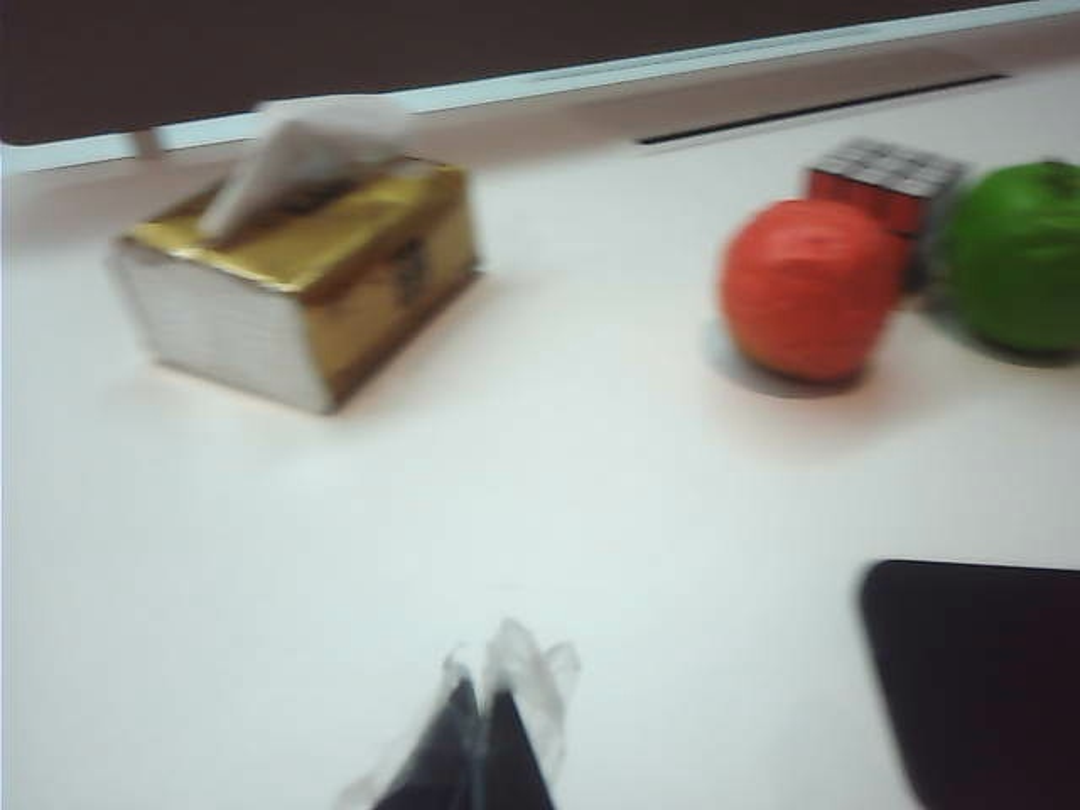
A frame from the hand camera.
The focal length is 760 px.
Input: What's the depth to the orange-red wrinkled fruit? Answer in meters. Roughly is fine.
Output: It's 0.29 metres away.
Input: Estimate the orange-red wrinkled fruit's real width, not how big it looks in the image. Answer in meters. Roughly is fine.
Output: About 0.07 metres across.
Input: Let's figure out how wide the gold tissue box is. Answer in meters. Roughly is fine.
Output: Maybe 0.09 metres.
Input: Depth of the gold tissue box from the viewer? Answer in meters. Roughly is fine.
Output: 0.29 metres from the camera.
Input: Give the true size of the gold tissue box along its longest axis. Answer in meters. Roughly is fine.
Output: around 0.15 metres
